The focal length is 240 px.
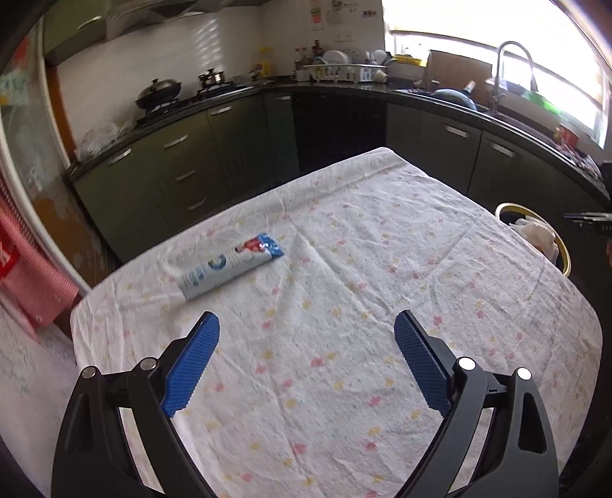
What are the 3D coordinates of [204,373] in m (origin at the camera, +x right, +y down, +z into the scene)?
(-0.087, 0.107, 0.176)

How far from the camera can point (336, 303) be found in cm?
21.9

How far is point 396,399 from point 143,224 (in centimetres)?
146.3

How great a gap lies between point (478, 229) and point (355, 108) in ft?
2.84

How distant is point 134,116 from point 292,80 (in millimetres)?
1146

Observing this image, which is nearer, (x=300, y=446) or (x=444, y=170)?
(x=300, y=446)

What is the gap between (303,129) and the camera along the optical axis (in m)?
1.21

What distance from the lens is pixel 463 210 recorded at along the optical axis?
11.89 inches

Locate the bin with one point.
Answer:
(562, 249)

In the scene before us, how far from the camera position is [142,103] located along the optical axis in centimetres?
94.3

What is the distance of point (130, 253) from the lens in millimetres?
1174

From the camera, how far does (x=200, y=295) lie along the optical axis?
0.779 ft

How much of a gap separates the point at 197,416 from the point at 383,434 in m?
0.15

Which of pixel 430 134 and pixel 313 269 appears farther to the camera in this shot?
pixel 430 134

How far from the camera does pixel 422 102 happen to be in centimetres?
64.8

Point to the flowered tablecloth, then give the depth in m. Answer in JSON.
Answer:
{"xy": [344, 306], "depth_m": 0.216}

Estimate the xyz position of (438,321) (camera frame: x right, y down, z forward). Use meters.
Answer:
(0.130, 0.065, 0.191)

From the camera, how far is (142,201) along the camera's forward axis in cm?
109.0

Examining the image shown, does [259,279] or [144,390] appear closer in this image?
[144,390]
